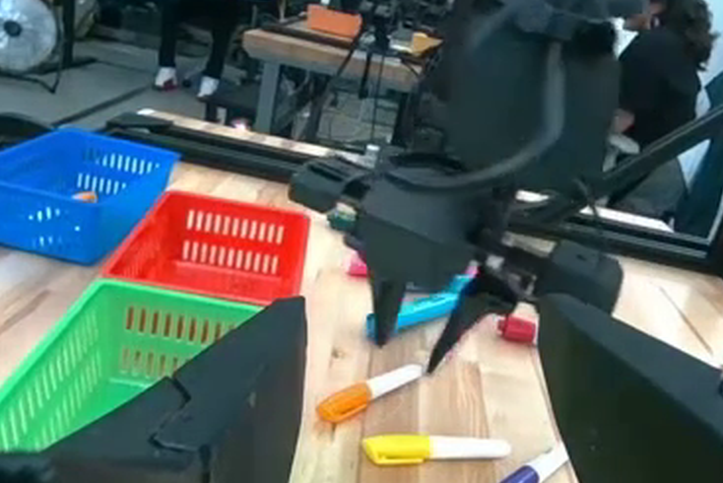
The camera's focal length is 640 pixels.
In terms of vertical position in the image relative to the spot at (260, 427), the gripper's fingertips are further up.
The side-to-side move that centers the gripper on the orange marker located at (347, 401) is 25 mm left.
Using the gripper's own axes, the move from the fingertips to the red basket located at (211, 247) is 138 mm left, 141 mm down and 374 mm forward.
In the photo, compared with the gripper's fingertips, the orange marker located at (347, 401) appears lower.
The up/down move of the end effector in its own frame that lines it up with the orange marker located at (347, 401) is 176 mm down.
